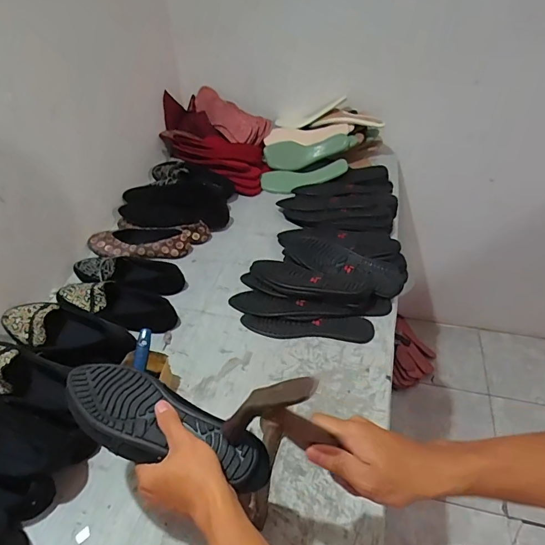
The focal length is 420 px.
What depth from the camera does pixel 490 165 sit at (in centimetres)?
141.9

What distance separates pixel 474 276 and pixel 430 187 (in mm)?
473

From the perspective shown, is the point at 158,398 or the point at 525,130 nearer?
the point at 158,398

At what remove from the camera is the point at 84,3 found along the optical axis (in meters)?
0.833

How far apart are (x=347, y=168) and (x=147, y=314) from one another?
66.7cm

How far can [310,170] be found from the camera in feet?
3.779

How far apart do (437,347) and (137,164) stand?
4.301 ft

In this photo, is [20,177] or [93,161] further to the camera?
[93,161]

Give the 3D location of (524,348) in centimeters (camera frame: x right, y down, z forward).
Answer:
(101.1, 30.6, 167.7)

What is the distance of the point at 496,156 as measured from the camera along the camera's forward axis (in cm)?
138.9

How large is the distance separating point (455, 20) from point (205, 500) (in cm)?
80.4

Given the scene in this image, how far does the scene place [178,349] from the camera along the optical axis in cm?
76.1

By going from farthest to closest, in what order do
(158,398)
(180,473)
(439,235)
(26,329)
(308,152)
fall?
(439,235) → (308,152) → (26,329) → (158,398) → (180,473)

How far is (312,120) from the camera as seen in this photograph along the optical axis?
48.23 inches

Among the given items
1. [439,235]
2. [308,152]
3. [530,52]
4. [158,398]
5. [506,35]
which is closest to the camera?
[158,398]

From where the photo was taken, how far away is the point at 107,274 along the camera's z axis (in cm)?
85.0

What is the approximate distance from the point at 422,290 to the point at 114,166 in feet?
4.162

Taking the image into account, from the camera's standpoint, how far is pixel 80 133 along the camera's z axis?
3.084 feet

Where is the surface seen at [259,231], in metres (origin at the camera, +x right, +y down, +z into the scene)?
(-0.031, -0.100, 1.016)

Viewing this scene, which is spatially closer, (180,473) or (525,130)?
(180,473)

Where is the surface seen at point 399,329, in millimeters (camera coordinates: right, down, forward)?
(515, 229, 1682)

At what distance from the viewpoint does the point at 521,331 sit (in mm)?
1728

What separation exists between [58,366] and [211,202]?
0.532m
